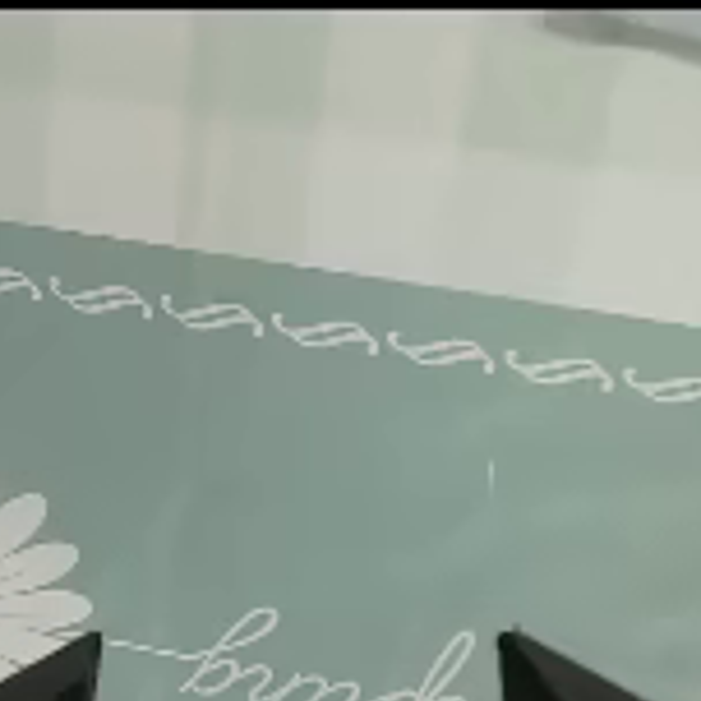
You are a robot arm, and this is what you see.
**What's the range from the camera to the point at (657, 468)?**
about 32.5 centimeters

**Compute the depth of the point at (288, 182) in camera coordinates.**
about 31.8 centimeters

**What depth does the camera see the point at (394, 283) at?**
about 32.2 centimeters

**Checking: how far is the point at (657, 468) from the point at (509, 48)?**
about 13.0 centimeters

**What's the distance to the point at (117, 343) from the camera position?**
about 33.4 centimeters

